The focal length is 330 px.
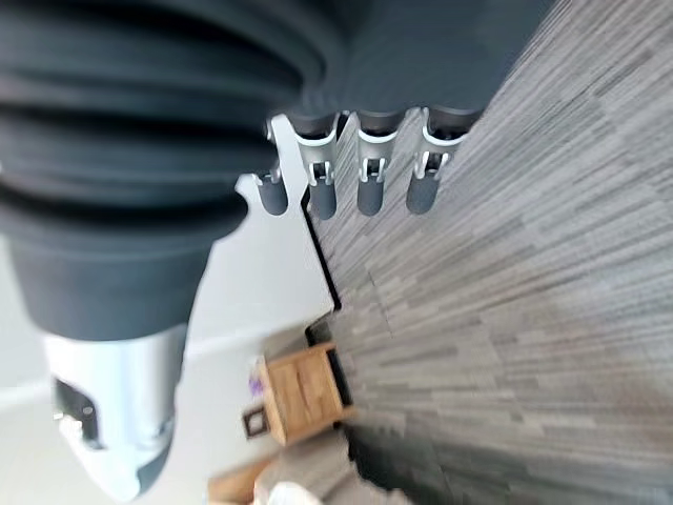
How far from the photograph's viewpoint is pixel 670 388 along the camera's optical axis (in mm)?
483

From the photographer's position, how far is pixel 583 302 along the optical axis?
22.44 inches

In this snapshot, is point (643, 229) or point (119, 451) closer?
point (119, 451)

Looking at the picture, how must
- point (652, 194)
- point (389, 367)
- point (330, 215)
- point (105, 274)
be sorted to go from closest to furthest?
point (105, 274) → point (330, 215) → point (652, 194) → point (389, 367)

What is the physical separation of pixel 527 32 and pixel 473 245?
73.9cm

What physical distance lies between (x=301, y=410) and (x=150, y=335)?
4.796ft

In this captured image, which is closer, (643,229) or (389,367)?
(643,229)

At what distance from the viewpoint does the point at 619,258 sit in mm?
505

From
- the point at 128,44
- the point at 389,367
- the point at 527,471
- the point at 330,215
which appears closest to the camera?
the point at 128,44

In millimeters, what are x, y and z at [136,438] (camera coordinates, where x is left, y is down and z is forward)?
(72, 66, 130)

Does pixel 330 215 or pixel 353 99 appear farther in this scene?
pixel 330 215

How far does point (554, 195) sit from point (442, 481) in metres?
0.903

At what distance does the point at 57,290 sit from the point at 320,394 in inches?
59.14

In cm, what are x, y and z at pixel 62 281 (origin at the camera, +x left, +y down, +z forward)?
(5.2, 0.2, 6.7)

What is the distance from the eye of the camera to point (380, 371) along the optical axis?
1.216 metres

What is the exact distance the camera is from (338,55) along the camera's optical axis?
67 millimetres

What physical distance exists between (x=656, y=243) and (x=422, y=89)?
0.584m

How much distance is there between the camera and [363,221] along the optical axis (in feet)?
3.634

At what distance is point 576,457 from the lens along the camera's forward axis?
64.4 centimetres

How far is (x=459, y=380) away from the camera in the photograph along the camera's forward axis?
0.885 metres

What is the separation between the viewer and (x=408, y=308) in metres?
1.000

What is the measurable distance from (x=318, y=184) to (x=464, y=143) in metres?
0.672

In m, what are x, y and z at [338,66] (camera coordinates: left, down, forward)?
(-0.004, -0.043, 0.070)
